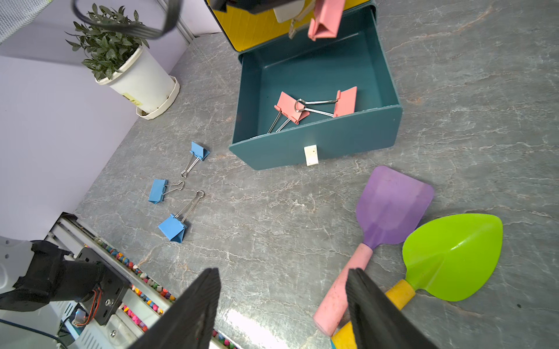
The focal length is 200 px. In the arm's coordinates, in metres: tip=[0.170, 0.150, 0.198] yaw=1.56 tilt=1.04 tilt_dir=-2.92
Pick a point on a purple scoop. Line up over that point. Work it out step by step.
Purple scoop: pixel (396, 198)
Going straight down, the gripper lands at: (331, 288)
Gap right in the image ≈ 0.093 m
Gap up in the image ≈ 0.096 m
Image right, in the arm's axes = (cos(yaw), sin(yaw)) = (cos(1.56), sin(1.56)) = (0.011, 1.000)
Image up, in the arm's axes = (-sin(yaw), cos(yaw)) = (-1.000, 0.011)
Move = gap right × image right + gap up × image up = 0.093 × (0.011, 1.000) + 0.096 × (-1.000, 0.011) = (-0.095, 0.094) m
New position = tip + move = (0.170, 0.150) + (-0.095, 0.094) = (0.075, 0.244) m
Length of the move = √((-0.095)² + 0.094²) = 0.134 m
Lined up to begin with (within 0.02 m)? 0.134 ≥ 0.02, so no
